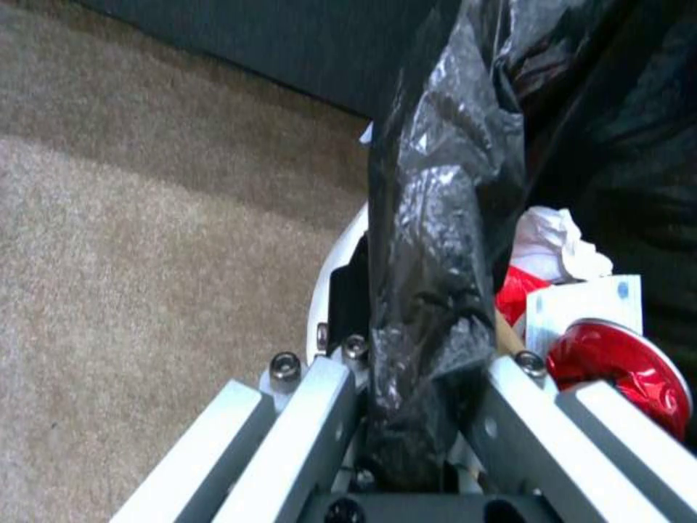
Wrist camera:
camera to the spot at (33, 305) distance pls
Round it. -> 33 cm
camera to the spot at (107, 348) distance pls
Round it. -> 34 cm
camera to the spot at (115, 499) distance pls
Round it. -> 32 cm
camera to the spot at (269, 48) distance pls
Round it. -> 24 cm
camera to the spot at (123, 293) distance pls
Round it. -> 36 cm
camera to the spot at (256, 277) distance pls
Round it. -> 41 cm
